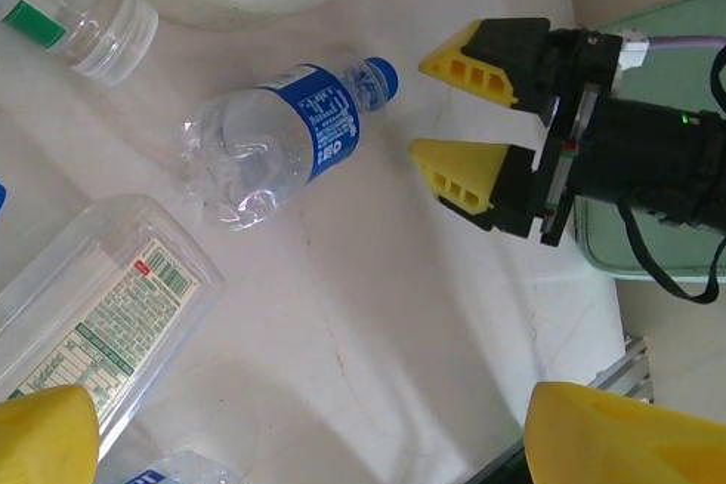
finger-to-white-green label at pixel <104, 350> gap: 122 mm
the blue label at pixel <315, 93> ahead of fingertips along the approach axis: 204 mm
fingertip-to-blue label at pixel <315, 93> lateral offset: right: 4 mm
